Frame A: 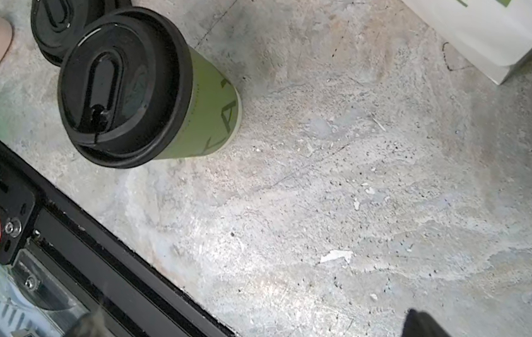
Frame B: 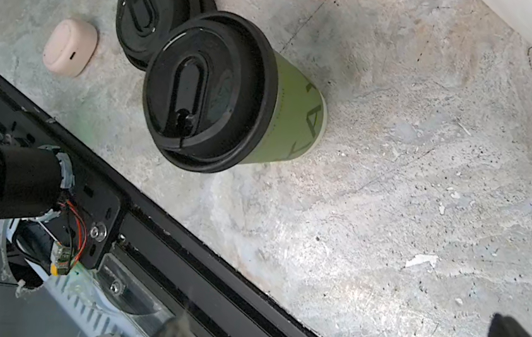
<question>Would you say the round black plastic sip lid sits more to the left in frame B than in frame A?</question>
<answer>No</answer>
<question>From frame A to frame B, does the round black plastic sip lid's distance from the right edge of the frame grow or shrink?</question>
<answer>Shrink</answer>
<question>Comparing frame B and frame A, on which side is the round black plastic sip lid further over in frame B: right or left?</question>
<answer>Right</answer>
